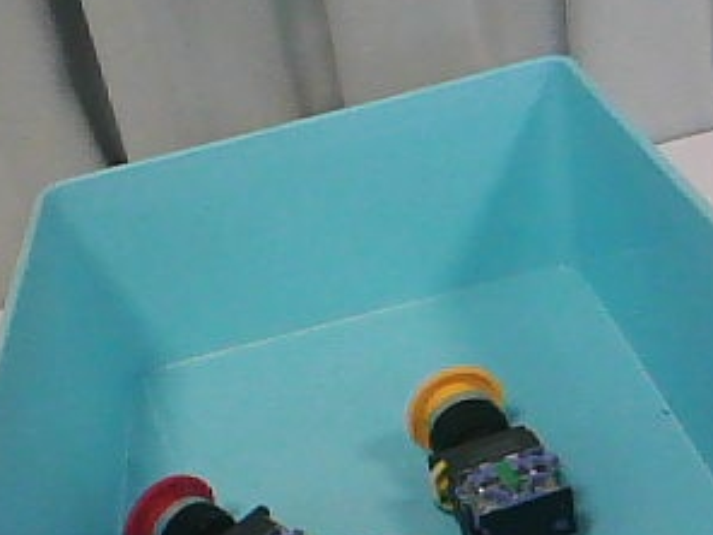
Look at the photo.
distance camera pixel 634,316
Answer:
46.9 centimeters
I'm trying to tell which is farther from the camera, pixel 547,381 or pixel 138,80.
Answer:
pixel 138,80
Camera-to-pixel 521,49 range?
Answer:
64.4 centimeters
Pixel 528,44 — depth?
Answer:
64.4 centimeters
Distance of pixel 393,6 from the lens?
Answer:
59.6 centimeters
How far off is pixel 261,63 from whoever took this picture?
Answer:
61.8 centimeters
